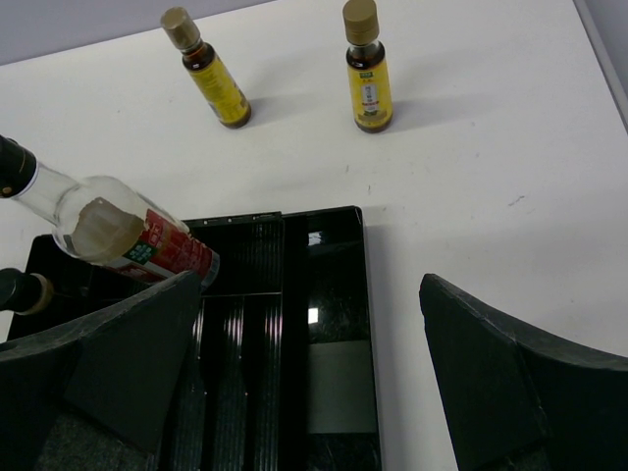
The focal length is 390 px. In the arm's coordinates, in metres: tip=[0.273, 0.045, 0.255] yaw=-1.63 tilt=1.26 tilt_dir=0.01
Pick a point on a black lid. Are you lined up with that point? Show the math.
Black lid: at (18, 162)
Where the gripper would land, going straight down: (371, 340)
Error right in the image ≈ -0.161 m
Error up in the image ≈ 0.074 m
Image right, in the arm's axes = (cos(yaw), sin(yaw)) = (cos(-1.63), sin(-1.63)) = (-0.059, -0.998)
Image up, in the arm's axes = (-sin(yaw), cos(yaw)) = (0.998, -0.059)
Move = error right · image right + error up · image up = -0.161 · (-0.059, -0.998) + 0.074 · (0.998, -0.059) = (0.083, 0.156) m
Target = tip + move = (0.273, 0.045) + (0.083, 0.156) = (0.356, 0.201) m
Length of the move = √(0.083² + 0.156²) = 0.177 m
Lined up (within 0.02 m)? 0.177 ≥ 0.02, so no
